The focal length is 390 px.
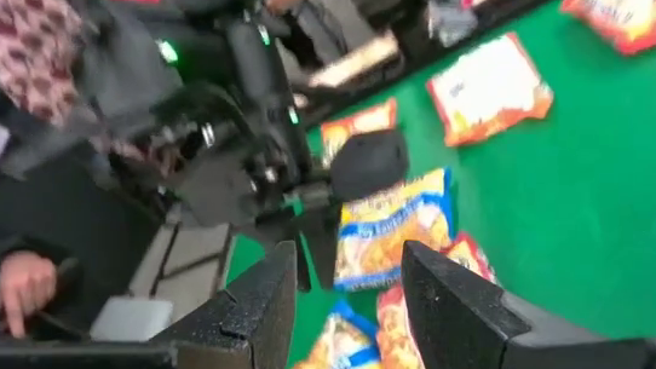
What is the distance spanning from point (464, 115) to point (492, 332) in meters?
0.454

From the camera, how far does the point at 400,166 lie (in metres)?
0.241

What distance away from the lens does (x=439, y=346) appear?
0.266 ft

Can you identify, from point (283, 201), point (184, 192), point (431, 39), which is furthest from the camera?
point (431, 39)

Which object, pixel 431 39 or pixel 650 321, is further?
pixel 431 39

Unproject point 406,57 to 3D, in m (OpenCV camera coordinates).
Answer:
(0.127, -0.207, 0.643)

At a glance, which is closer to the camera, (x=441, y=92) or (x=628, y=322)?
(x=628, y=322)

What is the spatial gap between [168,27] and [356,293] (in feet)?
1.002

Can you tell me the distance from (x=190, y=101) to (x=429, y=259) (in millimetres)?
185

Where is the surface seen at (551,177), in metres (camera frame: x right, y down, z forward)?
(0.206, -0.007, 0.362)

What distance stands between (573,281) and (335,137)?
0.415 meters

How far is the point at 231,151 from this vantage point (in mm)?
228

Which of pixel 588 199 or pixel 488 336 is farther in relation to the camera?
pixel 588 199

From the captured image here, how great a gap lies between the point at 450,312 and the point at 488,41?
567mm

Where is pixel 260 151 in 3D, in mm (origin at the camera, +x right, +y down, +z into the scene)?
(-42, -20, 242)

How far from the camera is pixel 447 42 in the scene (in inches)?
24.29

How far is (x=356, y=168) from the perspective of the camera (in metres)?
0.241

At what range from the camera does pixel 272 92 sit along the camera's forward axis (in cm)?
26.9

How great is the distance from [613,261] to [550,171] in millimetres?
105

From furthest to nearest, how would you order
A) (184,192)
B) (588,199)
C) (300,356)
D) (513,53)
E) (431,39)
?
(431,39) → (513,53) → (300,356) → (588,199) → (184,192)

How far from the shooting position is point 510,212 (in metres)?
0.364

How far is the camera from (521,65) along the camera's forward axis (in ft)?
1.557

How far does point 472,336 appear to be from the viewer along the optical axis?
0.222ft
